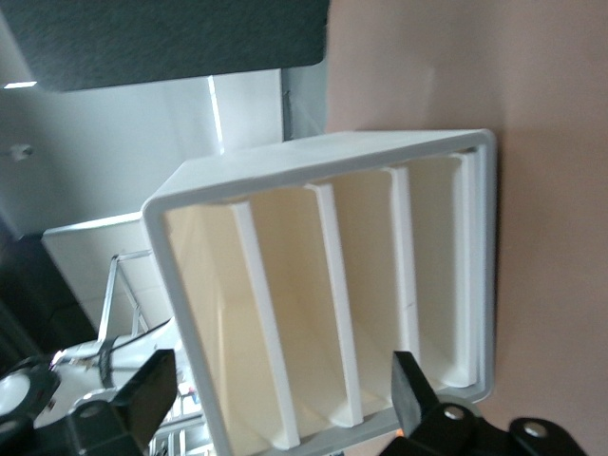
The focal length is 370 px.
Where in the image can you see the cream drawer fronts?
(285, 324)

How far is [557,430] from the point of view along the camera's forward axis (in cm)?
9.5

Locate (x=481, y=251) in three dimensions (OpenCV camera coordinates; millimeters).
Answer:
(164, 18, 344)

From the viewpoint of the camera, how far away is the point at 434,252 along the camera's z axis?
37.3 centimetres

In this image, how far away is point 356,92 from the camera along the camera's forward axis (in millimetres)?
587

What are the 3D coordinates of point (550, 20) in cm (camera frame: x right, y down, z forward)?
(16.8, -14.6, 25.3)

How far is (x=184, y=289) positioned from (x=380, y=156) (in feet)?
0.610

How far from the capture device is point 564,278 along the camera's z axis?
0.923ft

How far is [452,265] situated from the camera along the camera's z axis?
382mm

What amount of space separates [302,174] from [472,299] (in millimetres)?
218

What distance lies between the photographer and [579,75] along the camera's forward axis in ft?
0.792

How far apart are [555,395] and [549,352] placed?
38 mm

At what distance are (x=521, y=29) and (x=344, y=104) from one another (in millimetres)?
393

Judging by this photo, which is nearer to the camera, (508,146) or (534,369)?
(508,146)

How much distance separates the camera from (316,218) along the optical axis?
310 millimetres

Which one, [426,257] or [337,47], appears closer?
[426,257]

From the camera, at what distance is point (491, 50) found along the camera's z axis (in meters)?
0.307

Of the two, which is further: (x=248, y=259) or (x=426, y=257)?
(x=426, y=257)
